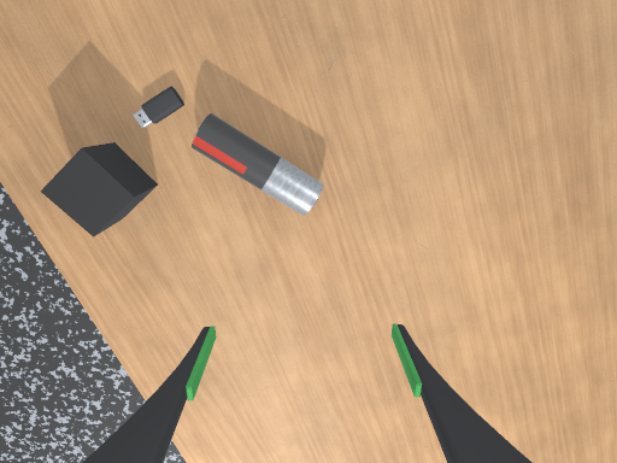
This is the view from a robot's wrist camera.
What's the depth of the cube at (99, 187) in this frame?
Answer:
About 16.8 cm from the camera.
Give me the depth of the battery at (256, 164).
Answer:
Around 17.8 cm.
What's the z-distance of the point at (370, 274) from the camera?
Answer:
22.4 cm or so.
